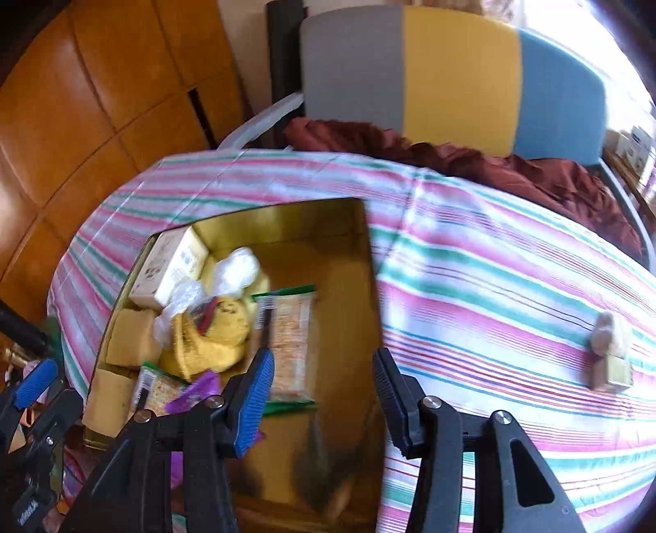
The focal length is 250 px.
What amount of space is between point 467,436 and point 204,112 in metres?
1.274

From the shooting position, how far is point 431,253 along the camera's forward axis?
0.805 feet

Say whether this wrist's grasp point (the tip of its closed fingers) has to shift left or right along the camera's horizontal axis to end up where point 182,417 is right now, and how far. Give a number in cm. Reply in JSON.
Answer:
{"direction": "left", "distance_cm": 4.9}

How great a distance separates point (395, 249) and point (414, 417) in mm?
198

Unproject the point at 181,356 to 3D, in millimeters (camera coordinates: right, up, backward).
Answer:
(-111, -55, -169)

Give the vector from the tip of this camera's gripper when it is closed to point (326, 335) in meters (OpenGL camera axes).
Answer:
(0.002, -0.006, -0.081)

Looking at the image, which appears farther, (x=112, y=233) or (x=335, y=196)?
(x=112, y=233)

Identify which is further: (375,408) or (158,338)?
(158,338)

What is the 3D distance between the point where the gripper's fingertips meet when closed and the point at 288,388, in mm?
58

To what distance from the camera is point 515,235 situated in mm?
237

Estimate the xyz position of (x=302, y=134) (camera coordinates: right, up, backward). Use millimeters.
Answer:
(-40, 299, -430)

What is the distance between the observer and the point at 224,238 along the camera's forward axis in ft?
0.914

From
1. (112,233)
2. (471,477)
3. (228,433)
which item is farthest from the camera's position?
(112,233)

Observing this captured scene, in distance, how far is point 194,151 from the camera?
91.2cm

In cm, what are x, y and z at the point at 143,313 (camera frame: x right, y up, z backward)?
(-18.3, -2.8, -21.0)

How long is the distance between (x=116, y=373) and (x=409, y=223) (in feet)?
1.179

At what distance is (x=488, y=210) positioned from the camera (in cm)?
26.1

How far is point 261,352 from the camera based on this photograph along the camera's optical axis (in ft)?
0.361

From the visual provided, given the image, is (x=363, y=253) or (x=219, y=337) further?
(x=363, y=253)

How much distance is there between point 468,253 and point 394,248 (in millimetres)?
83

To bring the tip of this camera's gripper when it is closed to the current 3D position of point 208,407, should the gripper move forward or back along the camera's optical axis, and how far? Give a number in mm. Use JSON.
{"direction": "back", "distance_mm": 59}

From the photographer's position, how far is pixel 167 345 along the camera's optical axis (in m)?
0.203

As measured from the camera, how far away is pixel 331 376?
0.191 metres

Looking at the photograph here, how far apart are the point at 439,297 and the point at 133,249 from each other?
0.467 metres

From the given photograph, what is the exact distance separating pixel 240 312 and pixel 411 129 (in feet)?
2.694

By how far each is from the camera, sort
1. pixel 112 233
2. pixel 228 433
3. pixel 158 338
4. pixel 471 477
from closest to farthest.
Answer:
pixel 228 433 → pixel 471 477 → pixel 158 338 → pixel 112 233

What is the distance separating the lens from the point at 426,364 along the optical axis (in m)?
0.183
